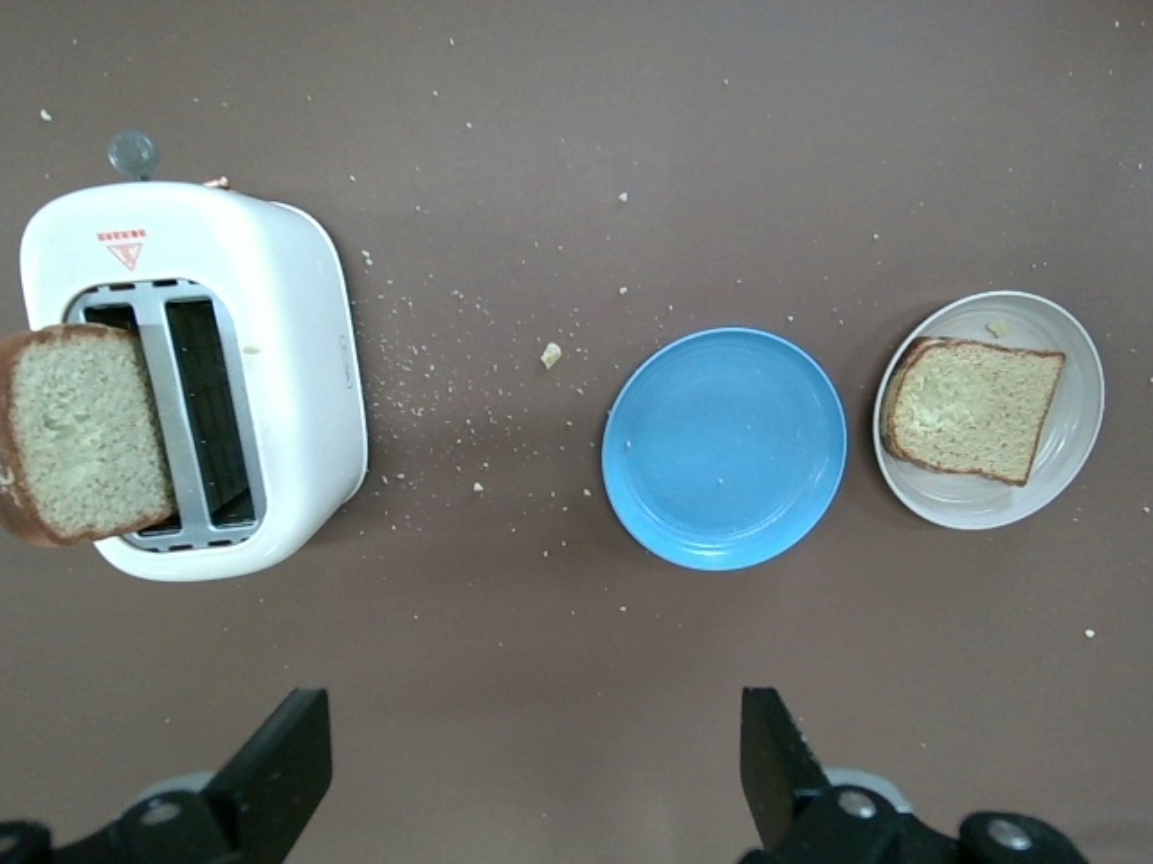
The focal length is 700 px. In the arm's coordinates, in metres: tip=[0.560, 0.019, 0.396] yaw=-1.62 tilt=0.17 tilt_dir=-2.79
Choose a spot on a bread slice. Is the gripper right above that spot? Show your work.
Bread slice: pixel (81, 450)
Where the gripper would land: (536, 397)
Error right in the picture ≈ -0.218 m
Error up in the picture ≈ 0.019 m (measured parallel to the ground, though from here the point appears below the landing spot)
Picture right, in the arm's axes = (cos(yaw), sin(yaw)) = (cos(-1.62), sin(-1.62)) = (-0.049, -0.999)
Picture up, in the arm's axes = (-sin(yaw), cos(yaw)) = (0.999, -0.049)
Move = error right · picture right + error up · picture up = -0.218 · (-0.049, -0.999) + 0.019 · (0.999, -0.049) = (0.030, 0.217) m
Target = tip + move = (0.560, 0.019) + (0.030, 0.217) = (0.590, 0.236) m
Distance to move = √(0.030² + 0.217²) = 0.219 m
Lined up (within 0.02 m)? 0.219 ≥ 0.02, so no
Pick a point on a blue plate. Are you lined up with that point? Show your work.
Blue plate: pixel (723, 458)
Where the gripper would land: (536, 397)
Error right in the picture ≈ 0.152 m
Error up in the picture ≈ -0.054 m
Picture right, in the arm's axes = (cos(yaw), sin(yaw)) = (cos(-1.62), sin(-1.62)) = (-0.049, -0.999)
Picture up, in the arm's axes = (-sin(yaw), cos(yaw)) = (0.999, -0.049)
Move = error right · picture right + error up · picture up = 0.152 · (-0.049, -0.999) + (-0.054) · (0.999, -0.049) = (-0.061, -0.149) m
Target = tip + move = (0.560, 0.019) + (-0.061, -0.149) = (0.499, -0.130) m
Distance to move = √((-0.061)² + (-0.149)²) = 0.161 m
Lined up (within 0.02 m)? 0.161 ≥ 0.02, so no
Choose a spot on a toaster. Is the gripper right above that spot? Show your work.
Toaster: pixel (226, 279)
Where the gripper would land: (536, 397)
Error right in the picture ≈ -0.160 m
Error up in the picture ≈ 0.097 m
Picture right, in the arm's axes = (cos(yaw), sin(yaw)) = (cos(-1.62), sin(-1.62)) = (-0.049, -0.999)
Picture up, in the arm's axes = (-sin(yaw), cos(yaw)) = (0.999, -0.049)
Move = error right · picture right + error up · picture up = -0.160 · (-0.049, -0.999) + 0.097 · (0.999, -0.049) = (0.105, 0.155) m
Target = tip + move = (0.560, 0.019) + (0.105, 0.155) = (0.665, 0.174) m
Distance to move = √(0.105² + 0.155²) = 0.187 m
Lined up (within 0.02 m)? 0.187 ≥ 0.02, so no
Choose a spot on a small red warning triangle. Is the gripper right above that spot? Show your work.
Small red warning triangle: pixel (127, 252)
Where the gripper would land: (536, 397)
Error right in the picture ≈ -0.208 m
Error up in the picture ≈ 0.112 m
Picture right, in the arm's axes = (cos(yaw), sin(yaw)) = (cos(-1.62), sin(-1.62)) = (-0.049, -0.999)
Picture up, in the arm's axes = (-sin(yaw), cos(yaw)) = (0.999, -0.049)
Move = error right · picture right + error up · picture up = -0.208 · (-0.049, -0.999) + 0.112 · (0.999, -0.049) = (0.122, 0.202) m
Target = tip + move = (0.560, 0.019) + (0.122, 0.202) = (0.682, 0.221) m
Distance to move = √(0.122² + 0.202²) = 0.236 m
Lined up (within 0.02 m)? 0.236 ≥ 0.02, so no
